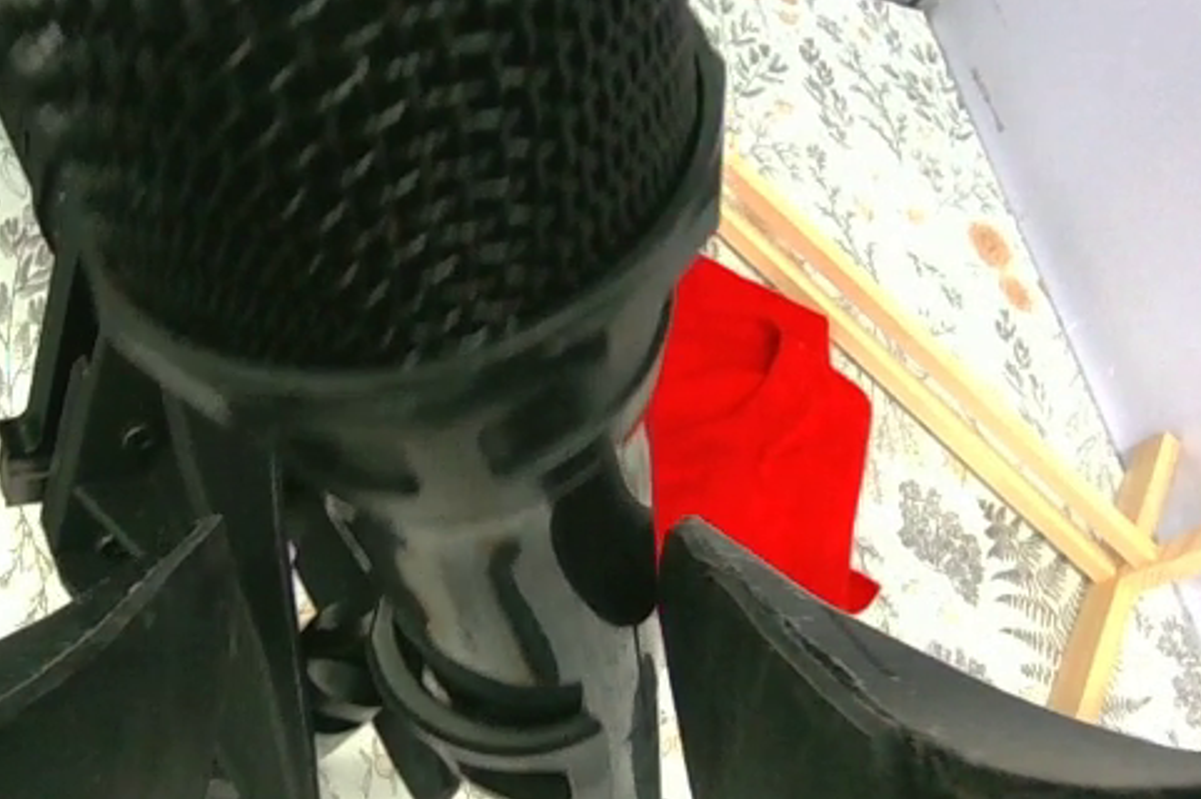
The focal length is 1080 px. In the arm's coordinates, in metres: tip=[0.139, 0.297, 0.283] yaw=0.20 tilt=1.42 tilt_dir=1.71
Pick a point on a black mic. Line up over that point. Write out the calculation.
Black mic: at (363, 81)
Where the gripper would land: (331, 655)
Error right in the image ≈ -0.036 m (measured in the arm's xy plane; from this camera angle, the point appears right of the landing spot)
Error up in the image ≈ -0.003 m
Image right, in the arm's axes = (cos(yaw), sin(yaw)) = (cos(0.20), sin(0.20)) = (0.980, 0.199)
Image up, in the arm's axes = (-sin(yaw), cos(yaw)) = (-0.199, 0.980)
Move = error right × image right + error up × image up = -0.036 × (0.980, 0.199) + (-0.003) × (-0.199, 0.980) = (-0.035, -0.010) m
Target = tip + move = (0.139, 0.297) + (-0.035, -0.010) = (0.104, 0.287) m
Length of the move = √((-0.035)² + (-0.010)²) = 0.036 m
Lined up before the move (within 0.02 m)? 0.036 ≥ 0.02, so no
